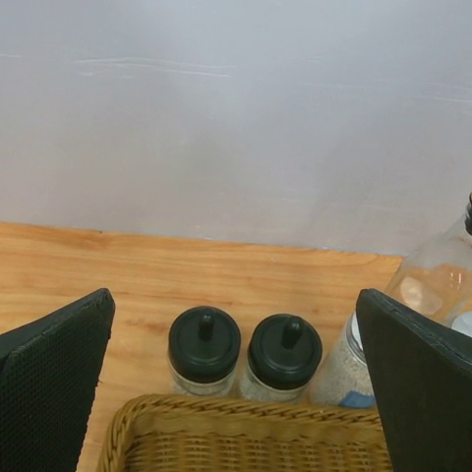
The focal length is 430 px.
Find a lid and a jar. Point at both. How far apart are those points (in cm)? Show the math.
Lid: pixel (204, 333), depth ~ 34.1 cm
Jar: pixel (340, 388), depth ~ 36.9 cm
Difference in the image plane ~ 12.9 cm
Depth difference = 36.9 - 34.1 = 2.8 cm
Distance = sqrt(difference in the image plane**2 + depth difference**2) = sqrt(12.9**2 + 2.8**2) = 13.2 cm
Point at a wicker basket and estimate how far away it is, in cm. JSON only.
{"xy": [175, 433], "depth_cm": 39.8}
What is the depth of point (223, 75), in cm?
39.2
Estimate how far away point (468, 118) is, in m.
0.418
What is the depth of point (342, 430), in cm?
38.1
